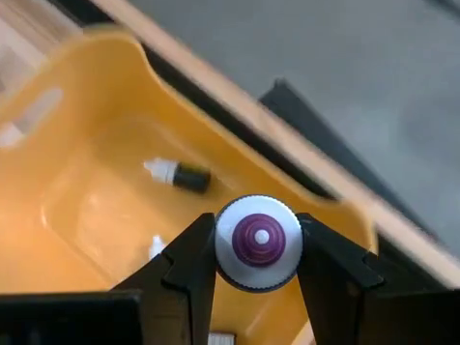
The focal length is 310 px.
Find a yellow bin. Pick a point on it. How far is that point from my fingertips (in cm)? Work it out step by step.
Where the fingertips would meet: at (257, 225), depth ~ 10.9 cm
Yellow bin: at (46, 208), depth ~ 22.3 cm
Forward = object depth - fingertip depth = 22.3 - 10.9 = 11.4 cm
Right of the fingertips ~ -14.0 cm
Down from the fingertips ~ 0.7 cm
Total distance = sqrt(forward**2 + right**2 + down**2) = sqrt(11.4**2 + (-14.0)**2 + 0.7**2) = 18.1 cm
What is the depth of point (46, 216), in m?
0.22
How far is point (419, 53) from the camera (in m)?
1.28
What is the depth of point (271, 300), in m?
0.21
